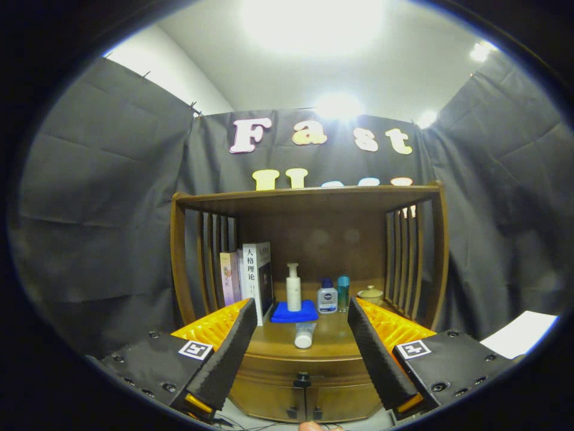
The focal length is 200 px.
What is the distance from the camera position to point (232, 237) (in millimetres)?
659

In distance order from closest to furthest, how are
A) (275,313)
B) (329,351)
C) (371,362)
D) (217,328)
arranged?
1. (371,362)
2. (217,328)
3. (329,351)
4. (275,313)

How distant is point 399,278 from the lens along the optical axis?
476 mm

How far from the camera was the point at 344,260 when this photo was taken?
597 millimetres

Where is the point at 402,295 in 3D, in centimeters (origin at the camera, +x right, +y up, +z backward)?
(32.5, -26.1, -44.4)

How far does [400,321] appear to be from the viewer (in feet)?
0.276

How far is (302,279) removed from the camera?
0.615 m

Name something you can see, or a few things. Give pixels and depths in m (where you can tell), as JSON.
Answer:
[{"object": "blue cloth", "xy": [287, 316], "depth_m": 0.490}, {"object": "white pump bottle", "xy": [293, 288], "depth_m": 0.551}, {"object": "lidded cream cup", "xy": [371, 293], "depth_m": 0.519}, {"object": "wooden cabinet", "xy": [307, 359], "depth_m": 0.286}, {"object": "small blue-and-white bottle", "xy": [327, 297], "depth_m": 0.542}, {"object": "white sheet", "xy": [519, 335]}]

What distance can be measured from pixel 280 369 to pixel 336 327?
20.8cm

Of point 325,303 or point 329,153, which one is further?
point 329,153

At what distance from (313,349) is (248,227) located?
18.82 inches

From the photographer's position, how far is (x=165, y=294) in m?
0.742

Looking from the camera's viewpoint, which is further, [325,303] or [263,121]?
[263,121]

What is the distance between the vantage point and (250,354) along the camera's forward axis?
30.9 centimetres

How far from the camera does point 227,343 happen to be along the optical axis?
74 mm

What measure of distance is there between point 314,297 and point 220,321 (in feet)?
1.872

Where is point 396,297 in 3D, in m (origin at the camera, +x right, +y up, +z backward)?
(0.320, -0.277, -0.467)

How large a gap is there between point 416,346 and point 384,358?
0.051ft
